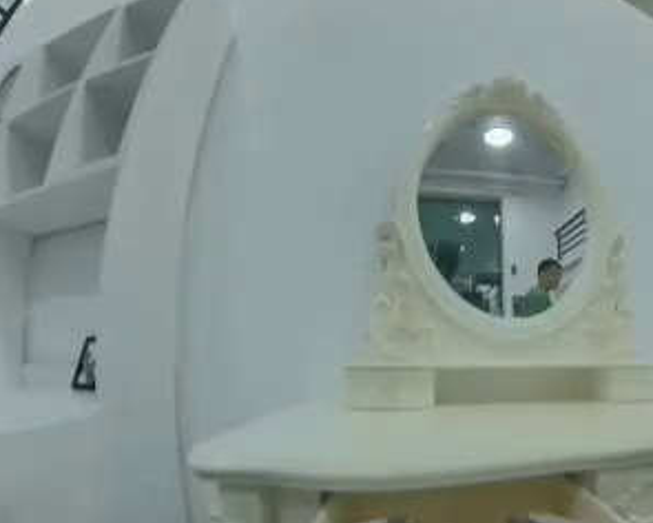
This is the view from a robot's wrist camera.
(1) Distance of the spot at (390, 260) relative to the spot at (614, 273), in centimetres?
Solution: Around 50.8 cm, point to point.
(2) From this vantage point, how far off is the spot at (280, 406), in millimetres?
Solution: It's roughly 714 mm from the lens.
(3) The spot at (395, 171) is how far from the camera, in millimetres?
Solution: Maybe 781 mm.
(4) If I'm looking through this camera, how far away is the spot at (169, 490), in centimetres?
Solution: It's 71.8 cm away.
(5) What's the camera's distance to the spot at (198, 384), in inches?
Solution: It's roughly 31.0 in from the lens.
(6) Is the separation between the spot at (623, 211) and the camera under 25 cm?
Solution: nope
